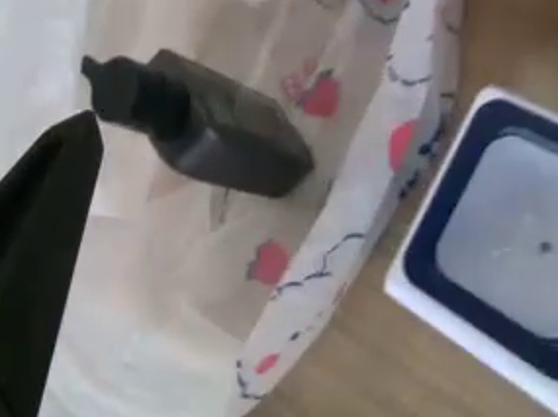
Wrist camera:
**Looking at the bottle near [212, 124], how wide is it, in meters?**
around 0.056 m

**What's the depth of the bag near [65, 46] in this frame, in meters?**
around 0.280 m

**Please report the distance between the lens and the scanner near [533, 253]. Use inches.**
around 10.1 in

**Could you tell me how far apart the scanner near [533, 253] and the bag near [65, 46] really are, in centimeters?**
around 21.6 cm

